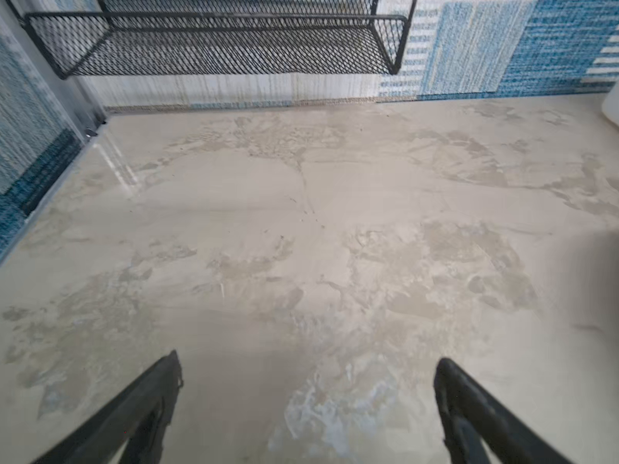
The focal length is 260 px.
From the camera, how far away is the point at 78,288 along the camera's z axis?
200 mm

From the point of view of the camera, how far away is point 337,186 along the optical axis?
10.62 inches

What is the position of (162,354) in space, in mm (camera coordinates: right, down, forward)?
(-97, 75, 172)

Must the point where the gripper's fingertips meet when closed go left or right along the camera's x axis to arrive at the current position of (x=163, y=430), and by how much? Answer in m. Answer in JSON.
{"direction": "left", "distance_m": 0.045}

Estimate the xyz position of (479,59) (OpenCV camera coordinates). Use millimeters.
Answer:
(256, -243, 388)

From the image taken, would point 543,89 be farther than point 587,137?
Yes

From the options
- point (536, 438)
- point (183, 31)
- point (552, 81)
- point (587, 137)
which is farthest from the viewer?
point (552, 81)

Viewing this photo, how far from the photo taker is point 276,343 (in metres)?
0.177

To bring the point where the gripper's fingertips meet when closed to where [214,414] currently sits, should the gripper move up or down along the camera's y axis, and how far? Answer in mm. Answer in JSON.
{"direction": "down", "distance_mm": 51}

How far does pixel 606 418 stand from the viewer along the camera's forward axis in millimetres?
155

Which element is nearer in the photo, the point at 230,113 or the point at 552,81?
the point at 230,113

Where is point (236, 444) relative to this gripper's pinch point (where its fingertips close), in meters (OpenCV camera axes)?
(-0.038, 0.061, 0.050)

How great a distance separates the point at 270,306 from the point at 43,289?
0.177 meters

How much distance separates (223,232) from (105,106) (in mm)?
313

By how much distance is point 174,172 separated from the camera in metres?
0.283

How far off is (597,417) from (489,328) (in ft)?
0.203

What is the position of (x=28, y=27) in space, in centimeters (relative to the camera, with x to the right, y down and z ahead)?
(-23.0, -15.7, 20.4)

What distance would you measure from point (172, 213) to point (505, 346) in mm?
285

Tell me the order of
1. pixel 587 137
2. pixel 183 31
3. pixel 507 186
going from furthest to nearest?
pixel 587 137 → pixel 183 31 → pixel 507 186

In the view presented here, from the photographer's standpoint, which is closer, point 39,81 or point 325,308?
point 325,308

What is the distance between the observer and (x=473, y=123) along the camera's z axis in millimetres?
345

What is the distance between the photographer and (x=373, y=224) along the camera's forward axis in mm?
240

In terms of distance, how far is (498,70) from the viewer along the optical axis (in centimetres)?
40.2

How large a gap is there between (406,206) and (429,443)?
172 millimetres

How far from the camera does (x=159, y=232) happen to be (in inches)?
9.15

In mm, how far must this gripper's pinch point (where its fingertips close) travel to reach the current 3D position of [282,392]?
79

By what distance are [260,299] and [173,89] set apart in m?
0.332
